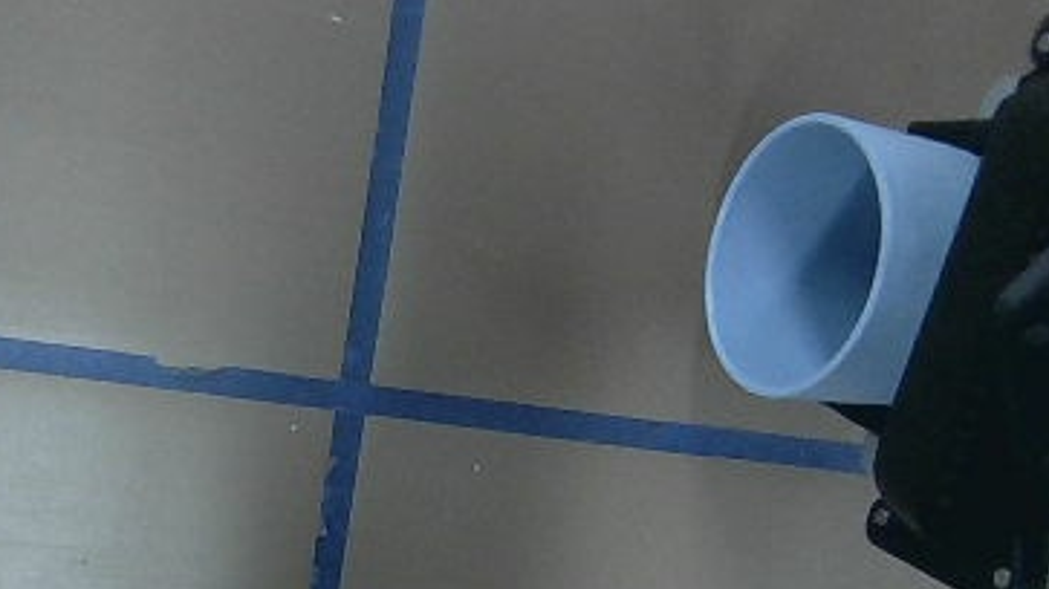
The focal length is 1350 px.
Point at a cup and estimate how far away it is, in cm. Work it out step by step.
Location: (842, 209)
Opposite edges: (774, 396), (872, 125)
Apparent span = √((872 - 774)² + (396 - 125)²) = 288 px
Actual span ≈ 7.4 cm
Distance = focal length · actual span / apparent span = 1350 · 7.4 / 288 = 34.7 cm
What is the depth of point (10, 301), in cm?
42.0
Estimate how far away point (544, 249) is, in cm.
42.9
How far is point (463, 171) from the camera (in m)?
0.423
